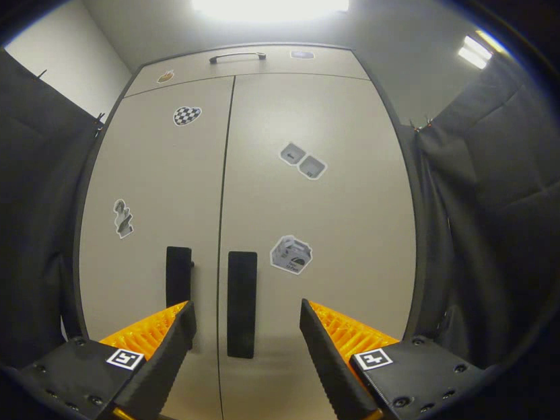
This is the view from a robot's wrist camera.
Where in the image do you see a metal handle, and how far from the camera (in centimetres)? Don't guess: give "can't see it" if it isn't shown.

(237, 56), 34.9 centimetres

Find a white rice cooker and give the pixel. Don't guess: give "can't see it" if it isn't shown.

can't see it

